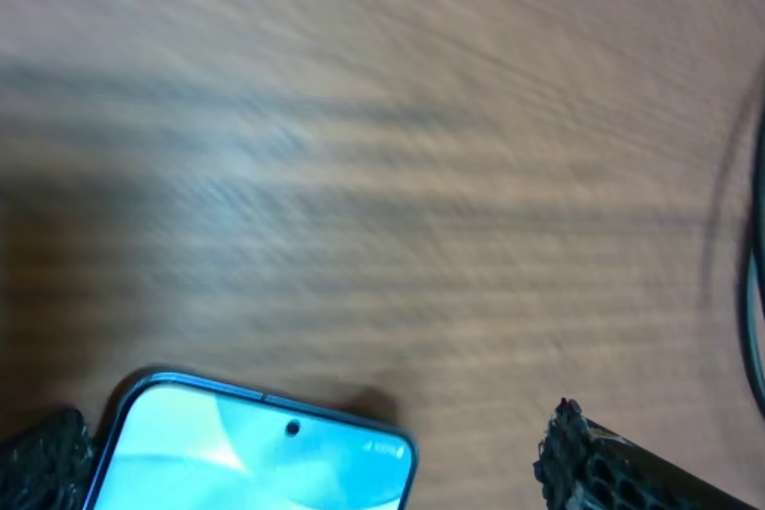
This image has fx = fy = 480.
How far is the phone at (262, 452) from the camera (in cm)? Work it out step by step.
Real size ≈ 7.9 cm
Endpoints: (101, 452), (417, 452)
Size in pixels = 417 - 101 = 316 px
Distance from the camera = focal length * real size / size in pixels = 480 * 7.9 / 316 = 12.0 cm
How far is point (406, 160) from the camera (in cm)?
12.7
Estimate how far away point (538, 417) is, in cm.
15.3
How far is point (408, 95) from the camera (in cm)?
12.6
